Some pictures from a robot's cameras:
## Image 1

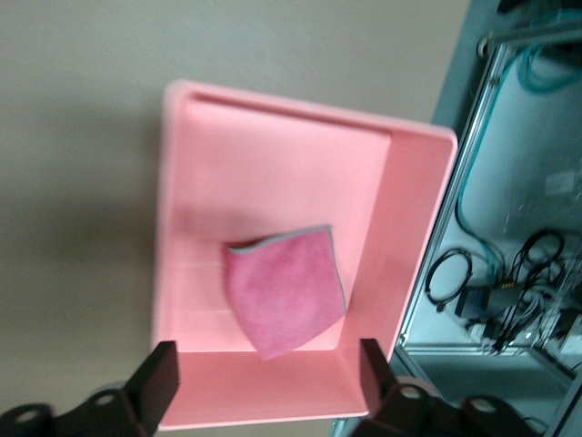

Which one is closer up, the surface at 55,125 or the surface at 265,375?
It's the surface at 55,125.
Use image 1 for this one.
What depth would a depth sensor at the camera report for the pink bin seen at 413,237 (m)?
Roughly 0.356 meters.
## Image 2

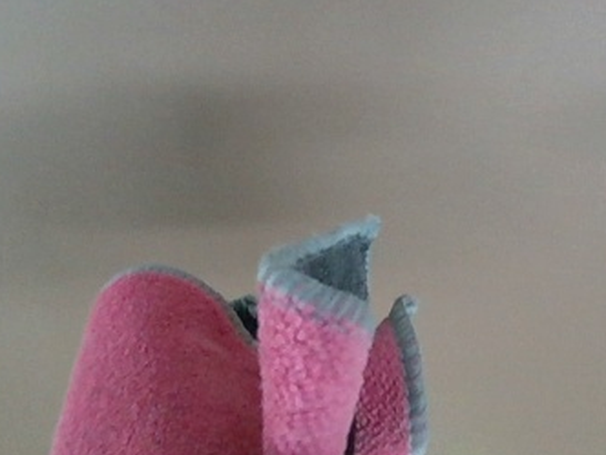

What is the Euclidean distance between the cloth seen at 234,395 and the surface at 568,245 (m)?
About 0.359 meters, straight-line.
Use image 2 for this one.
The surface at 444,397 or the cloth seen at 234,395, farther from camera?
The surface at 444,397 sits farther back.
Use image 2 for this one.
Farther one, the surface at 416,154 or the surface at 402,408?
The surface at 416,154.
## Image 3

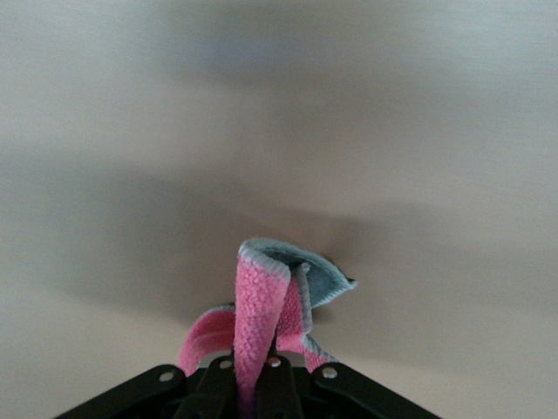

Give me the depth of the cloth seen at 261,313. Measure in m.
Estimated at 0.117 meters.
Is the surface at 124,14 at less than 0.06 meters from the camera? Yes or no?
no
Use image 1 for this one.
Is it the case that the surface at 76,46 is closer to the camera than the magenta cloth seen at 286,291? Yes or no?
yes
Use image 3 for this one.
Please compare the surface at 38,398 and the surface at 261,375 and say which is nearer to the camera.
the surface at 261,375
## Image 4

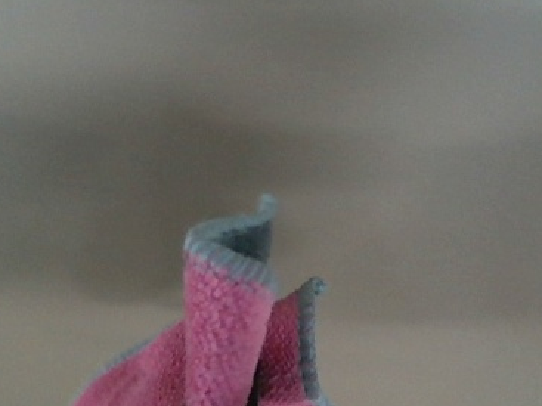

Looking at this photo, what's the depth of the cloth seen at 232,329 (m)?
Depth: 0.119 meters.
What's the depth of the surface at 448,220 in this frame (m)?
It's roughly 0.306 meters from the lens.
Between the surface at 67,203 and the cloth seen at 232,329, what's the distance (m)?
The distance is about 0.243 meters.
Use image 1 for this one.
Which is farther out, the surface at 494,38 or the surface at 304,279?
My answer is the surface at 494,38.
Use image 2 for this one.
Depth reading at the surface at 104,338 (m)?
The surface at 104,338 sits about 0.192 meters away.
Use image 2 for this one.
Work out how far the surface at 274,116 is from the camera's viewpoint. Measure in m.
It's roughly 0.455 meters from the lens.
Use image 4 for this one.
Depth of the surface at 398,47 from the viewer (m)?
Around 0.265 meters.
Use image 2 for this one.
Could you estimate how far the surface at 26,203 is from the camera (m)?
I'd say 0.519 meters.
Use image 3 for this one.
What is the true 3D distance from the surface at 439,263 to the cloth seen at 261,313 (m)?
Straight line: 0.105 meters.
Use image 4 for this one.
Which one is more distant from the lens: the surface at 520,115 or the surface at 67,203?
The surface at 67,203 sits farther back.
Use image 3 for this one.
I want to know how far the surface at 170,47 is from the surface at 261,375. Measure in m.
Best guess: 0.142 meters.
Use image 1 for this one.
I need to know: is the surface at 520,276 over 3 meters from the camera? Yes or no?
no
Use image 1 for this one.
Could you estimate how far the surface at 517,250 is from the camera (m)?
That's 1.472 meters.
